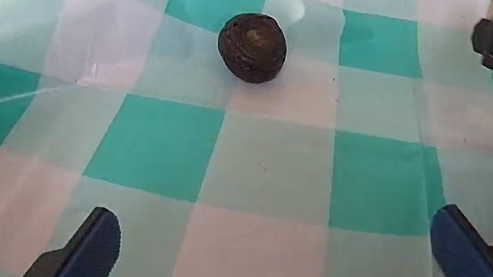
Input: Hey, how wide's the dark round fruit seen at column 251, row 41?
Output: The real width of the dark round fruit seen at column 251, row 41 is roughly 3.7 cm.
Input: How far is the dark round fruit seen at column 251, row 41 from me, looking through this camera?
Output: The range from the camera to the dark round fruit seen at column 251, row 41 is 20.4 cm.
